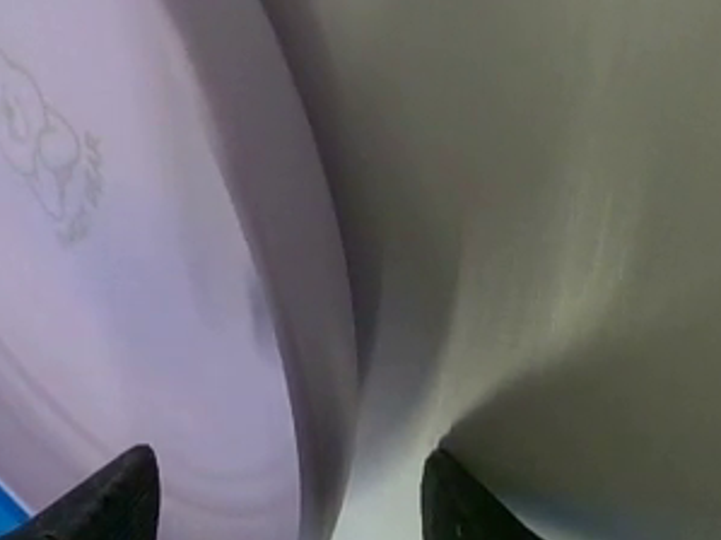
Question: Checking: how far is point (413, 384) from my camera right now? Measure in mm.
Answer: Approx. 141 millimetres

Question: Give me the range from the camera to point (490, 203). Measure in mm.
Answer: Approx. 113 millimetres

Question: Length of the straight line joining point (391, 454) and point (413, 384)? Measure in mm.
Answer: Approx. 19 millimetres

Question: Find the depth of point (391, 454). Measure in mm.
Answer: Approx. 154 millimetres

